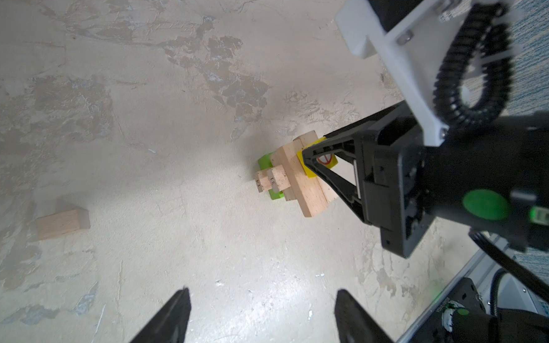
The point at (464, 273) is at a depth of 465 mm.
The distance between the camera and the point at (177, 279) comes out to 244 mm.
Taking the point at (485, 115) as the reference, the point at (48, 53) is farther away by 126 mm.
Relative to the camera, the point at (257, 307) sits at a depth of 276 mm.
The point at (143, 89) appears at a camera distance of 267 mm.
